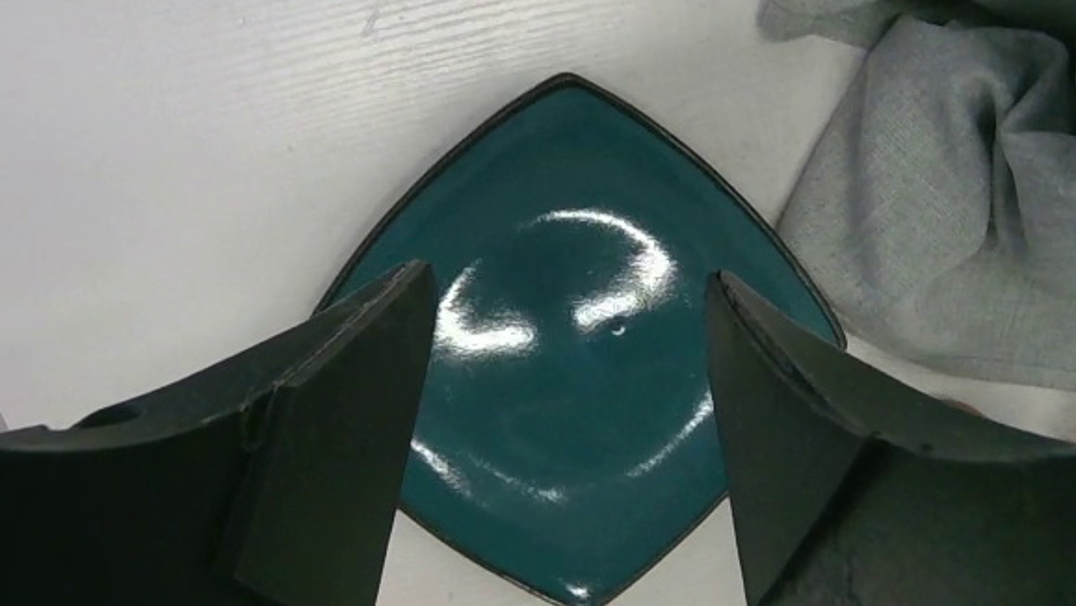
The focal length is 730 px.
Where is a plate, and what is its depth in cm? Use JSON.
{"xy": [571, 231], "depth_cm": 28.6}
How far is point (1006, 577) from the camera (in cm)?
4.7
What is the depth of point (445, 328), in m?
0.290
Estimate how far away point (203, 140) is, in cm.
27.8
